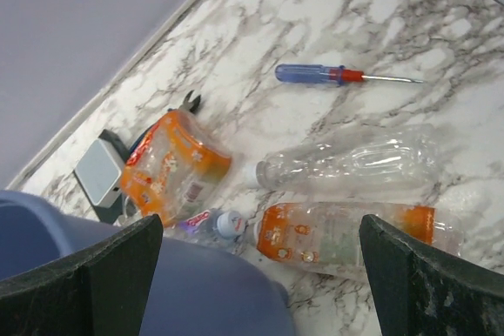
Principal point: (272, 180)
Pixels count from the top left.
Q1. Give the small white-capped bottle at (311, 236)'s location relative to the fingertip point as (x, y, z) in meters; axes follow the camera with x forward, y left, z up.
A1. (0.194, -0.045, -0.037)

